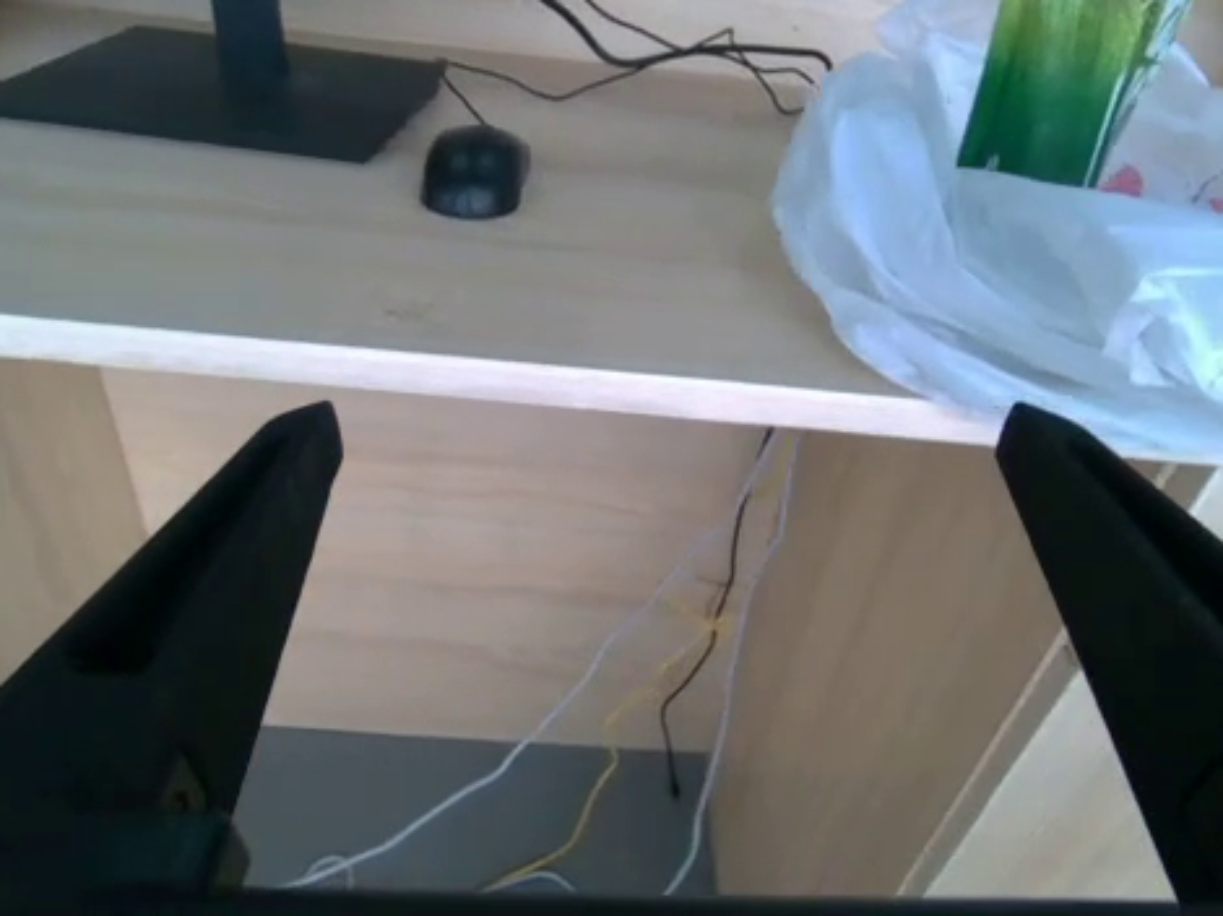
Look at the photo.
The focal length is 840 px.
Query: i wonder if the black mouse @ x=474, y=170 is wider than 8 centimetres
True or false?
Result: false
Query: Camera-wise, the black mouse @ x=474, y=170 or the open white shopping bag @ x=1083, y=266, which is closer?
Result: the open white shopping bag
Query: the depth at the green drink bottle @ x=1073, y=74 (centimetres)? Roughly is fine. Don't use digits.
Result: thirty-two centimetres
